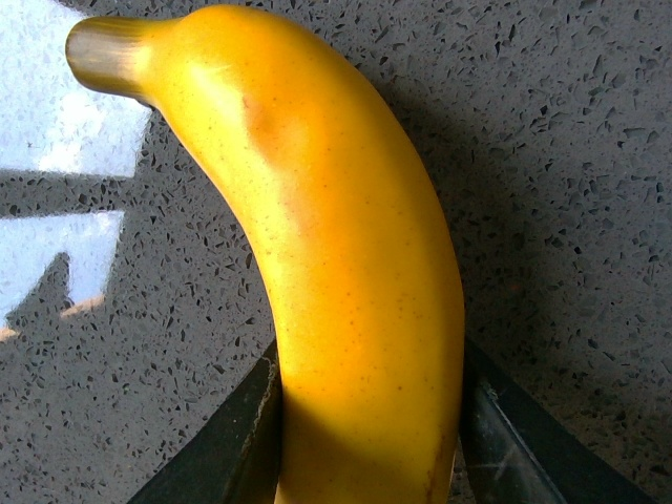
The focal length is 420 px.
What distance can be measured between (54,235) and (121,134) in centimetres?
3.8

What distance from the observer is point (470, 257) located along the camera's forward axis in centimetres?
10.2

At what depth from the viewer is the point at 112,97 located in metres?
0.115

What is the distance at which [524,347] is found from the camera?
102 mm

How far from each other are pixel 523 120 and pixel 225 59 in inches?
2.62

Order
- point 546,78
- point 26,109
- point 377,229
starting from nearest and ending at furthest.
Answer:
point 377,229, point 546,78, point 26,109

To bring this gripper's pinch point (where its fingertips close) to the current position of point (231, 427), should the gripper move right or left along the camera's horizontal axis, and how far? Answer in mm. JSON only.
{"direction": "left", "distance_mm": 25}

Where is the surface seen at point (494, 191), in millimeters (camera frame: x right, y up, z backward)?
(37, 15, -99)

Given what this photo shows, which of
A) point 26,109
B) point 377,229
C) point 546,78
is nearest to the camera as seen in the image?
point 377,229

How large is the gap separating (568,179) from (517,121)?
0.018 m

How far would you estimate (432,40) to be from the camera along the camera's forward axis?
0.316ft

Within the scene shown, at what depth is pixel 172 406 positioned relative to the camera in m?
0.126

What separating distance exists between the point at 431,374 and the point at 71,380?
0.118 meters

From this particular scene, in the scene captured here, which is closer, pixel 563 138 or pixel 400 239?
pixel 400 239

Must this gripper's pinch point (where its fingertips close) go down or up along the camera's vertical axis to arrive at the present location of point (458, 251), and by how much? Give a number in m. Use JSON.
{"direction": "up", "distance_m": 0.024}

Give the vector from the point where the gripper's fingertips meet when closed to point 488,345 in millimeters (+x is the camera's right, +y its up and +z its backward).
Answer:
(30, 0, -4)

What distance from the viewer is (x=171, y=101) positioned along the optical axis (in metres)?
0.083

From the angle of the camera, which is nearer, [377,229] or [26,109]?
[377,229]

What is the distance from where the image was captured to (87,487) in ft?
0.445

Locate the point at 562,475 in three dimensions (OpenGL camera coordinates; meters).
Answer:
(0.033, -0.032, -0.060)

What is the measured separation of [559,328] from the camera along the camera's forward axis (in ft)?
0.328

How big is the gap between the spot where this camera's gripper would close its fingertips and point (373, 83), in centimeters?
6.5

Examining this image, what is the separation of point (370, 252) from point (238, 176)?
1.11 inches

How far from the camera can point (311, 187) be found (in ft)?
0.236

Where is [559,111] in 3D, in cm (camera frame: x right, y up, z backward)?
(5.0, 3.3, -9.4)

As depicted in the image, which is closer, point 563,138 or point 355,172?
point 355,172

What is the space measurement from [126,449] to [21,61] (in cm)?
12.0
